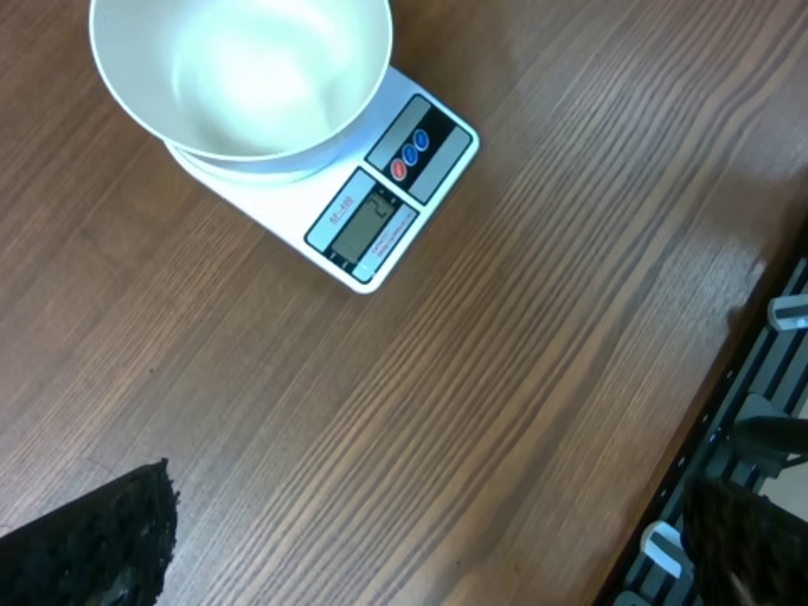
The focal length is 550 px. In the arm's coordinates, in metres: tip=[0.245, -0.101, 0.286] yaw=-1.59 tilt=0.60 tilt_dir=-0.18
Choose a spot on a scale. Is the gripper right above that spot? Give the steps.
Scale: at (350, 212)
Where the gripper would land: (394, 409)
Offset right in the image ≈ -0.034 m
Offset up in the image ≈ 0.137 m
Image right, in the arm's axes = (cos(yaw), sin(yaw)) = (cos(-1.59), sin(-1.59)) = (-0.019, -1.000)
Image up, in the arm's axes = (-sin(yaw), cos(yaw)) = (1.000, -0.019)
Move = offset right × image right + offset up × image up = -0.034 × (-0.019, -1.000) + 0.137 × (1.000, -0.019) = (0.138, 0.031) m
Goal = tip + move = (0.245, -0.101) + (0.138, 0.031) = (0.383, -0.070) m
Distance to move = √(0.138² + 0.031²) = 0.141 m
Lined up (within 0.02 m)? 0.141 ≥ 0.02, so no
